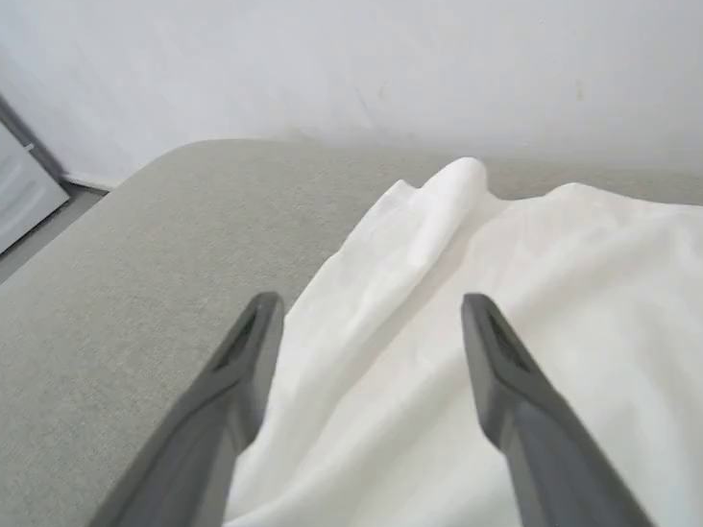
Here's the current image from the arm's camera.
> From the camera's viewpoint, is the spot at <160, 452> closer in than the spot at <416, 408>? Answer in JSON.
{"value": true}
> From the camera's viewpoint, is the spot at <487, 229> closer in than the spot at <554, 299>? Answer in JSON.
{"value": false}
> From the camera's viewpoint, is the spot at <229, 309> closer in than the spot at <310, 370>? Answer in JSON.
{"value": false}
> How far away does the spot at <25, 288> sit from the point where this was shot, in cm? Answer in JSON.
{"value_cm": 49}
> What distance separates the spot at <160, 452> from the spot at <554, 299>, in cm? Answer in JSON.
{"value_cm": 22}
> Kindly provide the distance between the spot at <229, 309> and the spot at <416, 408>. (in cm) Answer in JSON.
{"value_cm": 17}
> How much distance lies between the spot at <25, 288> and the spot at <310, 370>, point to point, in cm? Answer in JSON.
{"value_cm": 40}
